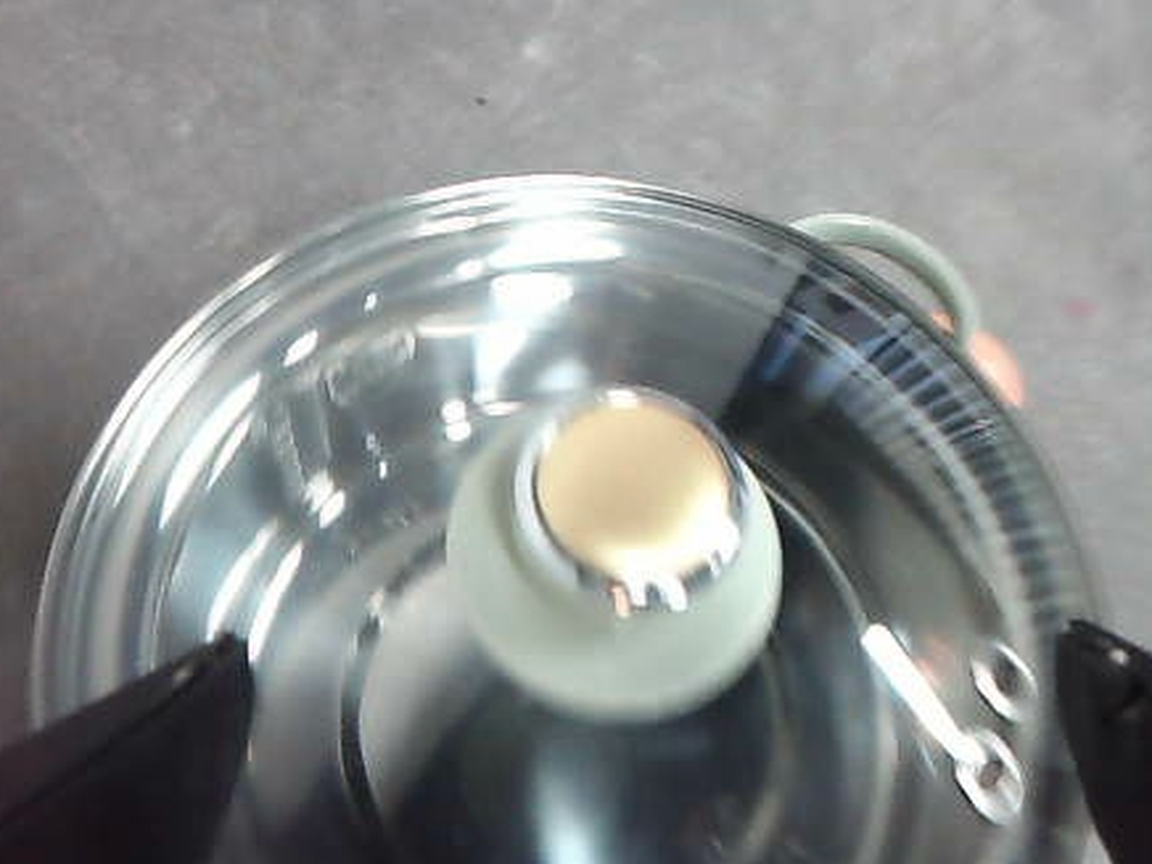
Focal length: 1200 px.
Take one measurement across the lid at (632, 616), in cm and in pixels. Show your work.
Physical span: about 24.3 cm
Edges: (40, 616), (1074, 616)
Span in the image = 1074 - 40 = 1034 px
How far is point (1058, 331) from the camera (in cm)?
51.5
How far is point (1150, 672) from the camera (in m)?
0.12
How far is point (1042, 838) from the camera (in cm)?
27.7
